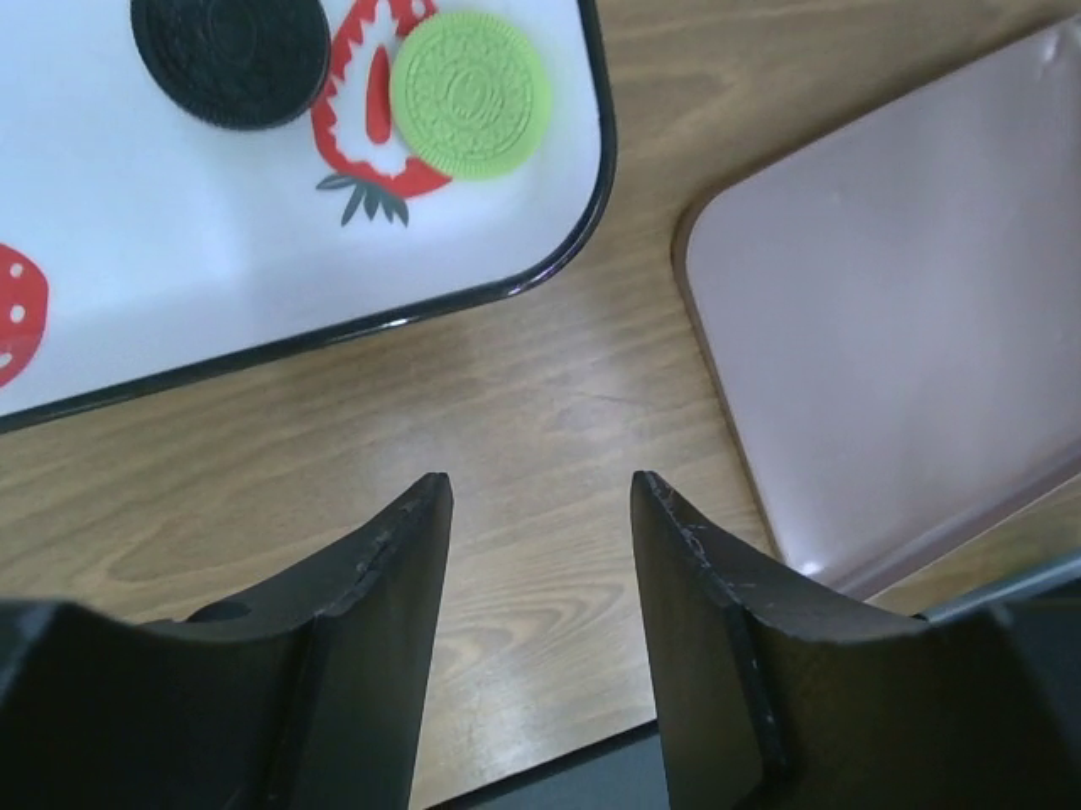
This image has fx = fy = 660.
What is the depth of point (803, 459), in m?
0.264
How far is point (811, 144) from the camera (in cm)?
22.5
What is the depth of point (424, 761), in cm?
26.3
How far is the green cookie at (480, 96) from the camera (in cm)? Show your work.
True span ~ 4.5 cm
Edges: (391, 96), (551, 96)
Span in the image = 551 - 391 = 160 px
Depth = focal length * true span / span in the image = 660 * 4.5 / 160 = 18.6 cm
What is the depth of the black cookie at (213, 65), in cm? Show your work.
True span ~ 4.4 cm
Edges: (146, 65), (326, 65)
Span in the image = 326 - 146 = 180 px
Depth = focal length * true span / span in the image = 660 * 4.4 / 180 = 16.1 cm
